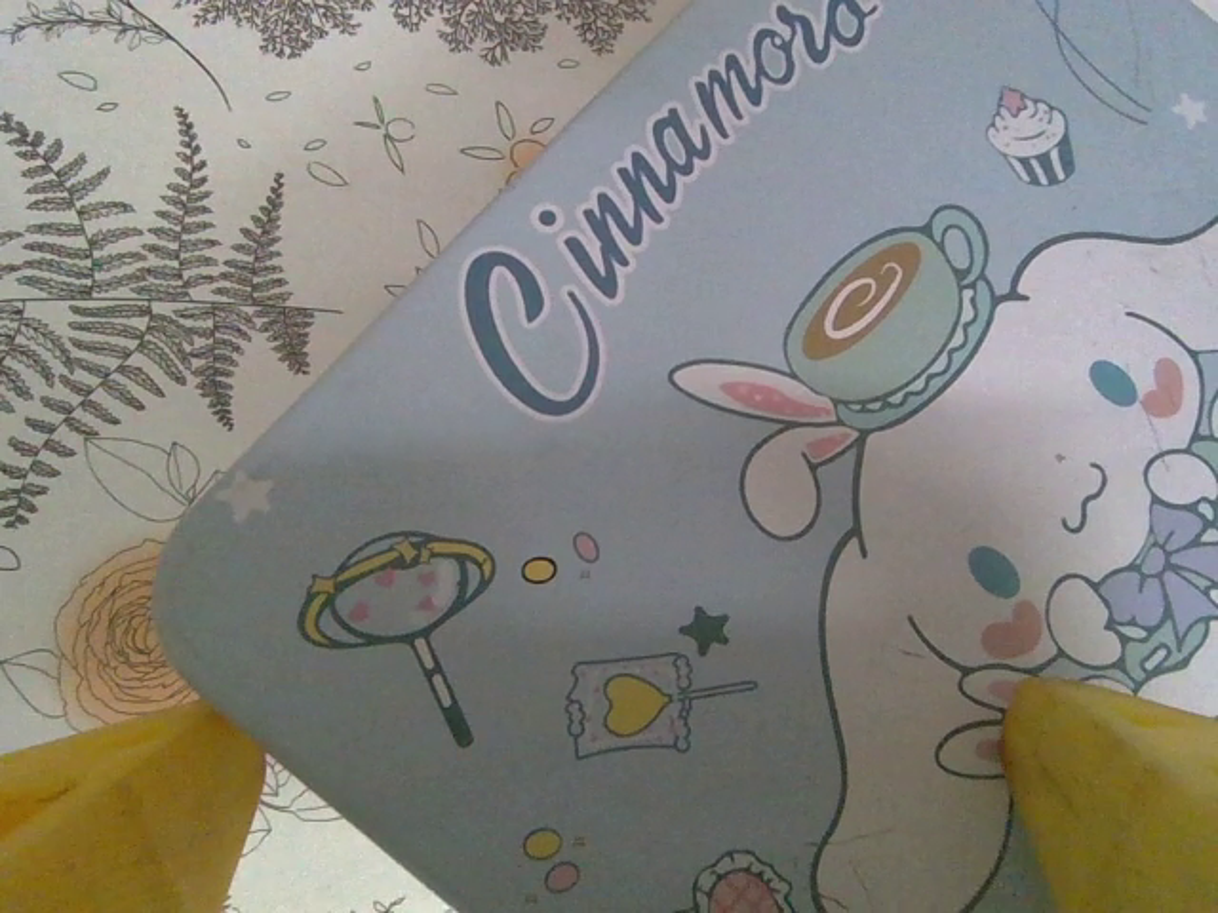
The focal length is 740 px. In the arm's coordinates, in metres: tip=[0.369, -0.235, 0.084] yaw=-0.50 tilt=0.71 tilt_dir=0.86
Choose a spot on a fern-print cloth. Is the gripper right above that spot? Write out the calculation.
Fern-print cloth: pixel (235, 175)
Spot straight below the gripper: (629, 728)
Offset right in the picture ~ -0.080 m
Offset up in the picture ~ 0.117 m
Picture right, in the arm's axes = (cos(yaw), sin(yaw)) = (cos(-0.50), sin(-0.50)) = (0.878, -0.479)
Picture up, in the arm's axes = (-sin(yaw), cos(yaw)) = (0.479, 0.878)
Move = offset right * picture right + offset up * picture up = -0.080 * (0.878, -0.479) + 0.117 * (0.479, 0.878) = (-0.014, 0.141) m
New position = tip + move = (0.369, -0.235) + (-0.014, 0.141) = (0.355, -0.094) m
Length of the move = sqrt((-0.014)**2 + 0.141**2) = 0.142 m
Lined up (within 0.02 m)? 0.142 >= 0.02, so no
